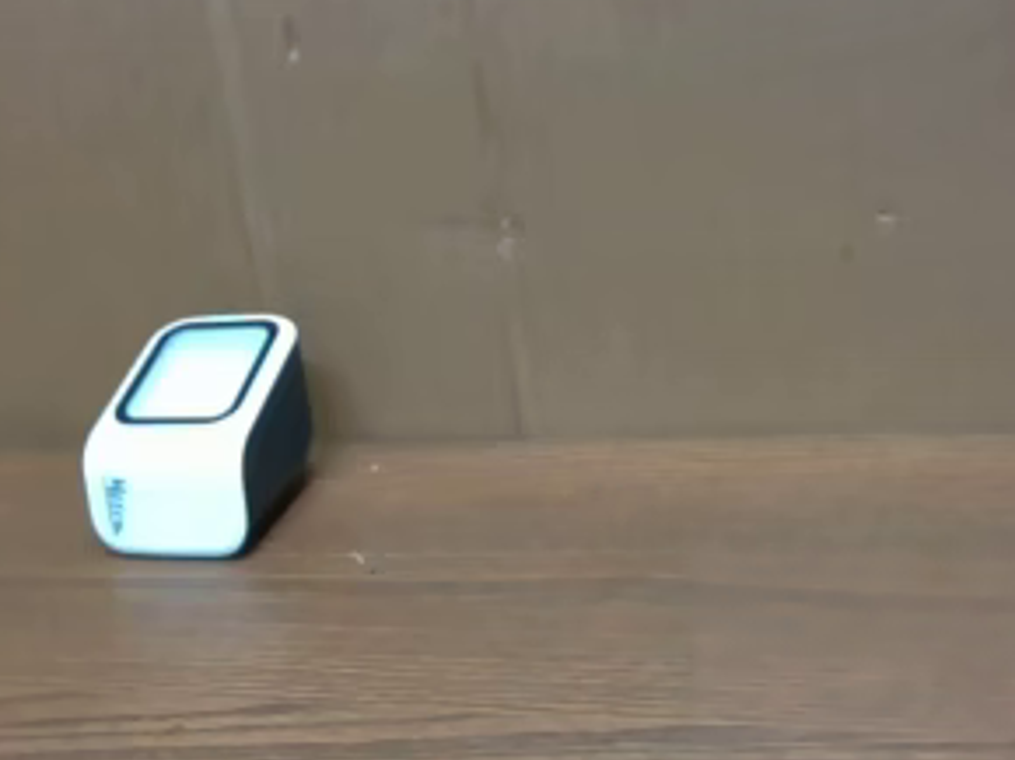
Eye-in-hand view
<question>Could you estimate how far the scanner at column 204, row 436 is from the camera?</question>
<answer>~55.3 centimeters</answer>
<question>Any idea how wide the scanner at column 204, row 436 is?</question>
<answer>~11.6 centimeters</answer>
